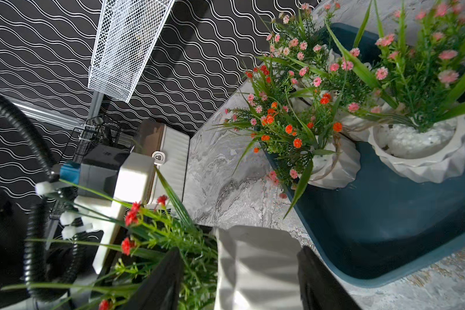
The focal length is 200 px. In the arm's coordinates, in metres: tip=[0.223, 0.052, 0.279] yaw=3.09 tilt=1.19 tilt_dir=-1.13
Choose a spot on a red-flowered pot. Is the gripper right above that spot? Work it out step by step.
Red-flowered pot: at (257, 272)
Where the gripper would land: (400, 263)
Error right in the picture: about -0.045 m
Error up in the picture: about -0.007 m
Picture right, in the arm's axes = (cos(yaw), sin(yaw)) = (cos(3.09), sin(3.09)) = (-0.999, 0.052)
Picture up, in the arm's axes = (-sin(yaw), cos(yaw)) = (-0.052, -0.999)
Move = error right * picture right + error up * picture up = -0.045 * (-0.999, 0.052) + (-0.007) * (-0.052, -0.999) = (0.045, 0.005) m
New position = tip + move = (0.223, 0.052) + (0.045, 0.005) = (0.268, 0.057) m
Distance to move = sqrt(0.045^2 + 0.005^2) = 0.045 m
Lined up (within 0.02 m)? 0.045 >= 0.02, so no
